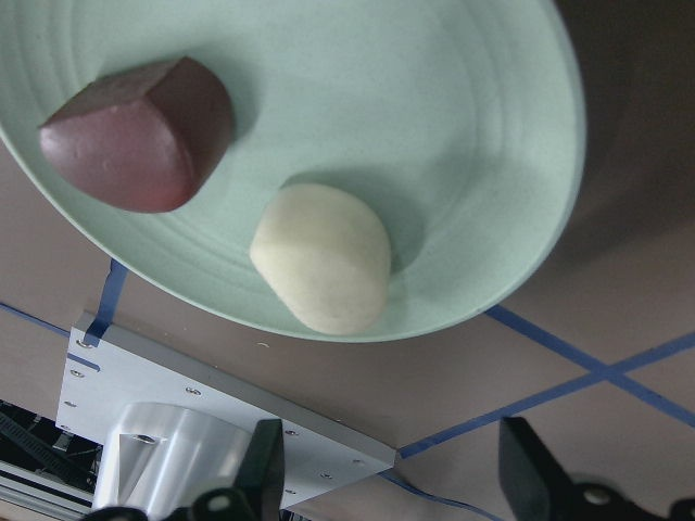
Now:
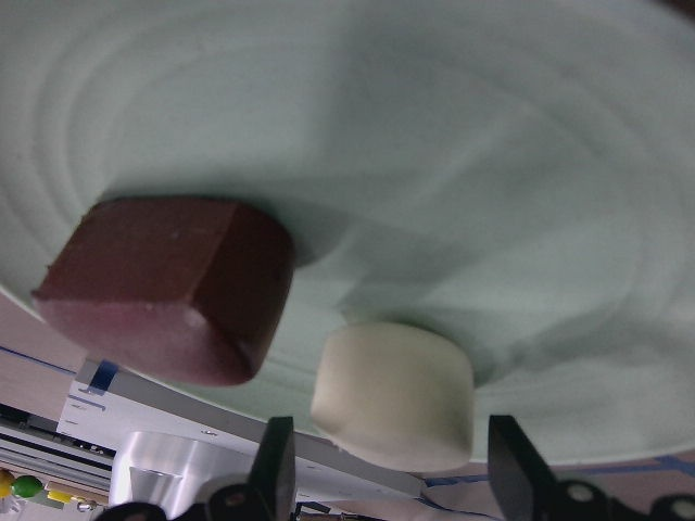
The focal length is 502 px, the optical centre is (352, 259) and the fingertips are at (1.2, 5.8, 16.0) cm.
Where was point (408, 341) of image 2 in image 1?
[327, 195]
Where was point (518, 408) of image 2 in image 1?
[434, 280]
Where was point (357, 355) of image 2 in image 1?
[287, 206]
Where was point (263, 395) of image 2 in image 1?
[228, 295]
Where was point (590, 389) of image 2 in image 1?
[479, 241]
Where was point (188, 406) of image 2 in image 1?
[173, 359]
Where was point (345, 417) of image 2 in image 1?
[282, 249]
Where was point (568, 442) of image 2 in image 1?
[471, 297]
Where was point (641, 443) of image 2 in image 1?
[517, 272]
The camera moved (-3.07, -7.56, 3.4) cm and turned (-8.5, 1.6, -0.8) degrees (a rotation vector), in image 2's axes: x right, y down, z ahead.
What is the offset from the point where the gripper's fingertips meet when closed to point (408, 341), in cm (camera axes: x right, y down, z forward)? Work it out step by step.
Same point in image 1: (327, 195)
Lens distortion: small
Corrected for the turn = (327, 195) rotated by (8.5, -1.6, 0.8) degrees = (313, 117)
Parallax in y = 117 - 341 = -224 px
Pixels from centre = 117 - 259 = -142 px
Depth = (focal length * move down - pixels from centre * move ahead) / parallax = (502 * (-7.56) - (-142) * 3.4) / (-224) = (-3795.12 - (-482.8)) / (-224) = -3312.32 / (-224) = 14.8 cm
Right of the camera = (x - centre x) * depth / focal length = (408 - 352) * 14.8 / 502 = 1.7 cm
Down from the camera = (y - centre y) * depth / focal length = (341 - 259) * 14.8 / 502 = 2.4 cm
From the fingertips = (right, down, depth) - fingertips = (1.7, 2.4, 14.8) - (1.2, 5.8, 16.0) = (0.5, -3.4, -1.2) cm
Between the fingers? no
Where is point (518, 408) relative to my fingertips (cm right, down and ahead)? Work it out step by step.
Same point in image 1: (434, 280)
Lens distortion: small
Corrected for the turn = (434, 280) rotated by (8.5, -1.6, 0.8) degrees = (420, 206)
Parallax in y = 206 - 408 = -202 px
Pixels from centre = 206 - 259 = -53 px
Depth = (focal length * move down - pixels from centre * move ahead) / parallax = (502 * (-7.56) - (-53) * 3.4) / (-202) = (-3795.12 - (-180.2)) / (-202) = -3614.92 / (-202) = 17.9 cm
Right of the camera = (x - centre x) * depth / focal length = (518 - 352) * 17.9 / 502 = 5.9 cm
Down from the camera = (y - centre y) * depth / focal length = (408 - 259) * 17.9 / 502 = 5.3 cm
From the fingertips = (right, down, depth) - fingertips = (5.9, 5.3, 17.9) - (1.2, 5.8, 16.0) = (4.7, -0.5, 1.9) cm
Between the fingers? no
